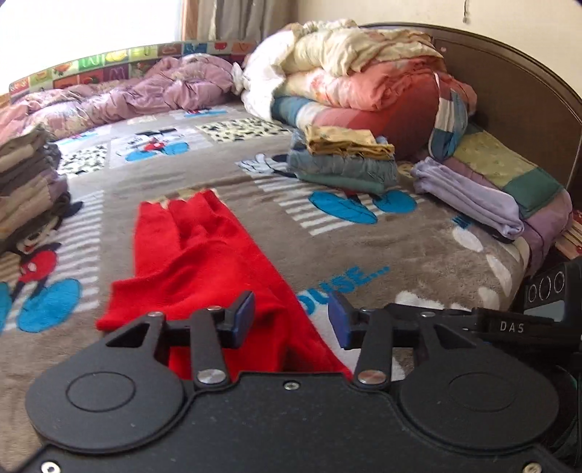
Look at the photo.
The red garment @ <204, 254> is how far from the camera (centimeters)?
26.7 cm
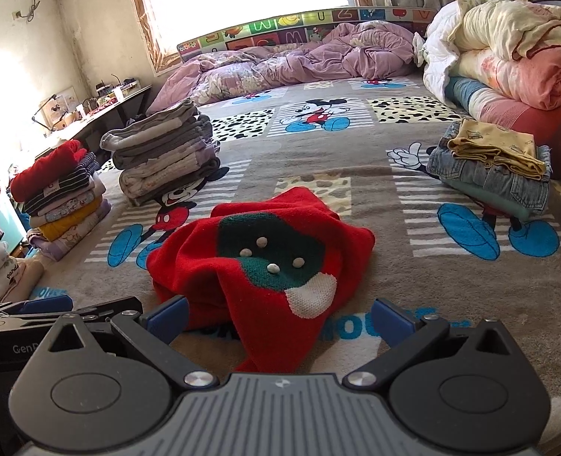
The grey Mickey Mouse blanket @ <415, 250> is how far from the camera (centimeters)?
33.5 cm
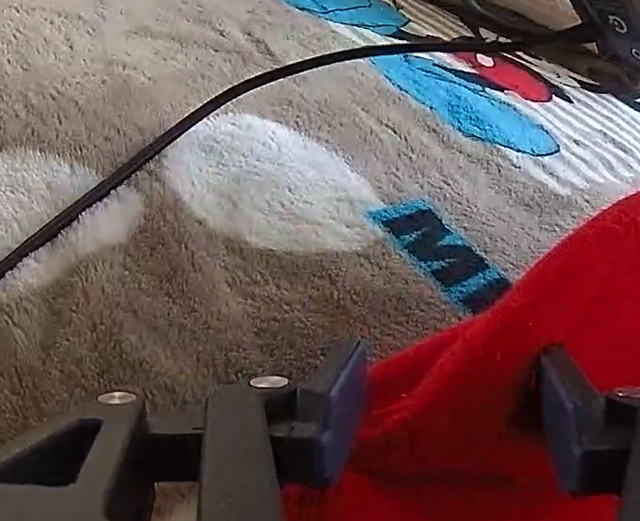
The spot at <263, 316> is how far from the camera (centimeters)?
17.3 cm
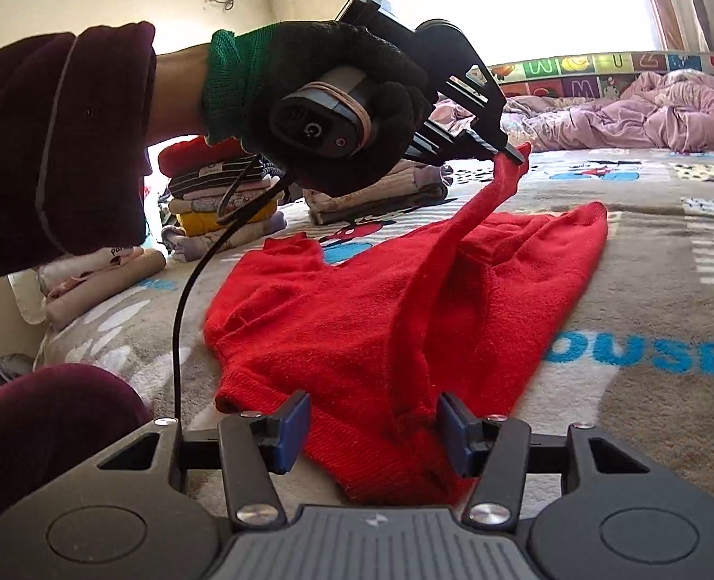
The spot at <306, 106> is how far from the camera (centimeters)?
16.2 cm
